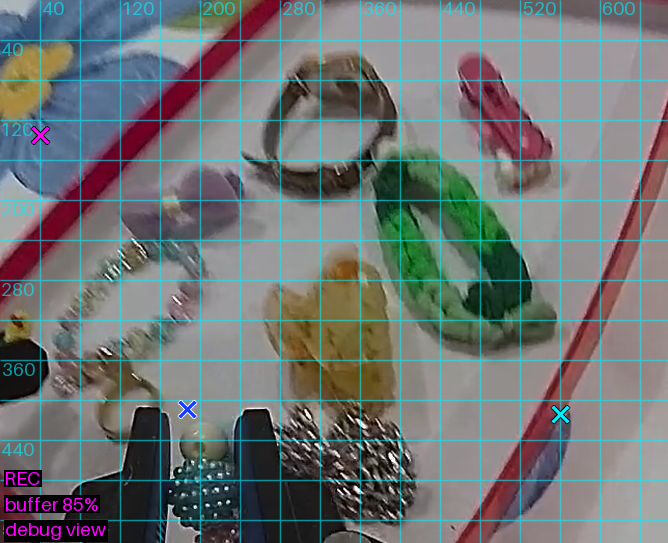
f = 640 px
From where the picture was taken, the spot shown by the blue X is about 197 mm away.
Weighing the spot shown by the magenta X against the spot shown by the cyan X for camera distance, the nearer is the spot shown by the cyan X.
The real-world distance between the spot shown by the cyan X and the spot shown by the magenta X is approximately 297 mm.
